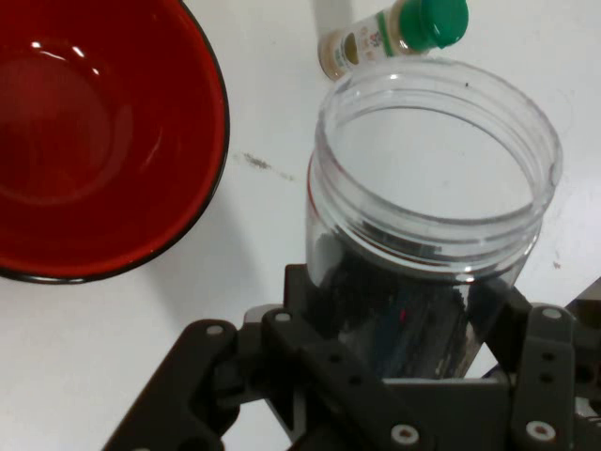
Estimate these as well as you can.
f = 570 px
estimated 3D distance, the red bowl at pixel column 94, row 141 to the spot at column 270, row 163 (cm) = 11.7
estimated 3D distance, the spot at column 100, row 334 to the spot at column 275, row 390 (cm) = 20.4
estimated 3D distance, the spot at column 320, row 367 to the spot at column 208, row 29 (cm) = 29.8
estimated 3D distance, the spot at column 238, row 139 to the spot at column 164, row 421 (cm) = 28.1
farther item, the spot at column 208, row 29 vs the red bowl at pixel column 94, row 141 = spot at column 208, row 29
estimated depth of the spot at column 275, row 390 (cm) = 13.8
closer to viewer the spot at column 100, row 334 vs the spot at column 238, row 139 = spot at column 100, row 334
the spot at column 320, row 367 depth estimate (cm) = 11.1
